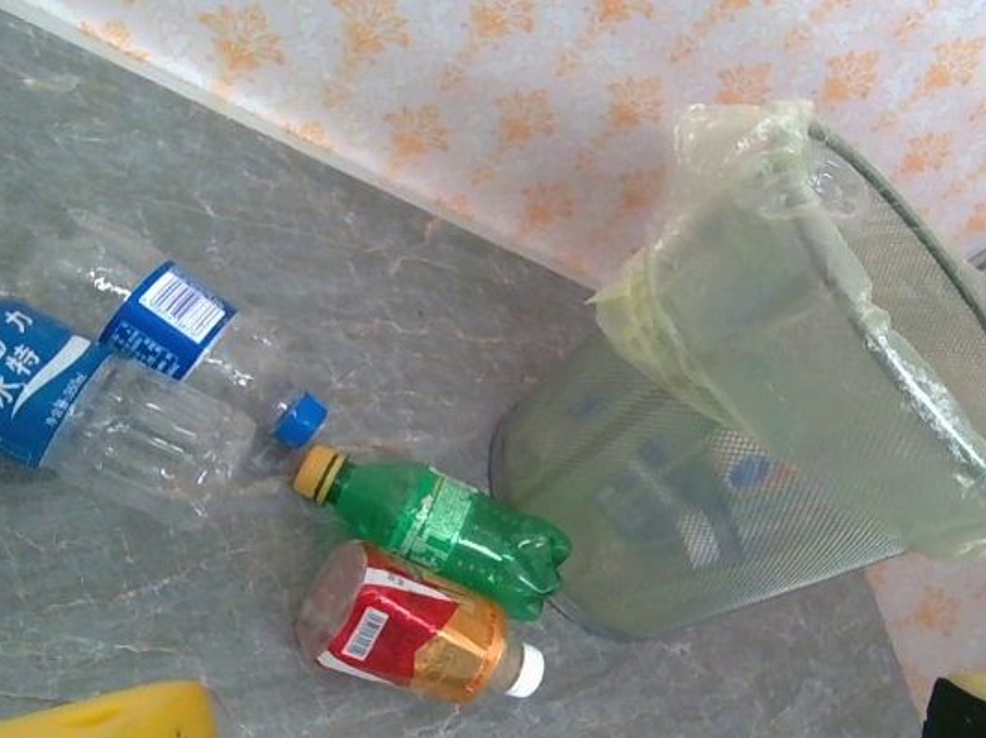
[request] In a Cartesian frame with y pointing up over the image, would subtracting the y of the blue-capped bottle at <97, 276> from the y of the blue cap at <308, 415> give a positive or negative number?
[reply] Negative
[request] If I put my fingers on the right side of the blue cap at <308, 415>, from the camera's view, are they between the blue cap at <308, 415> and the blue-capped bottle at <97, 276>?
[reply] No
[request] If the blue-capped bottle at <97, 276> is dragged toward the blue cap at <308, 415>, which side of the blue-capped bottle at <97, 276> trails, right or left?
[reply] Left
